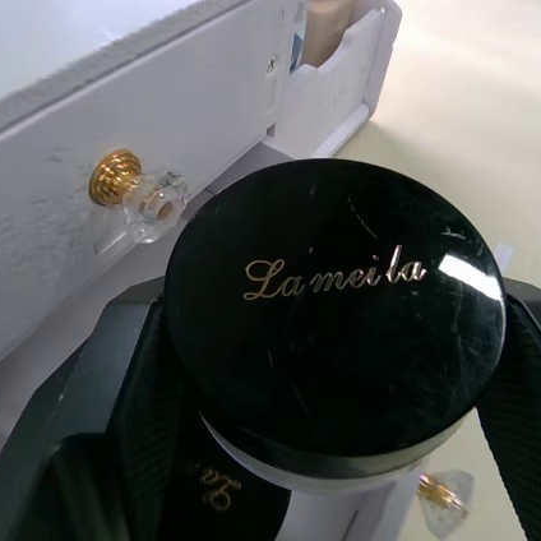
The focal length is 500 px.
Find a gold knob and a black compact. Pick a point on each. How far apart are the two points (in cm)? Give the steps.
Gold knob: at (118, 175), depth: about 10.8 cm
Black compact: at (333, 313), depth: about 7.1 cm
Difference across the image: about 4.8 cm
Depth difference = 10.8 - 7.1 = 3.7 cm
Distance = sqrt(difference across the image^2 + depth difference^2) = sqrt(4.8^2 + 3.7^2) = 6.1 cm
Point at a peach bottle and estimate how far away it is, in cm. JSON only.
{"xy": [328, 5], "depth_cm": 22.3}
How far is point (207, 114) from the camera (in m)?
0.133
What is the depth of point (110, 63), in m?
0.098
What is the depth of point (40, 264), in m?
0.104
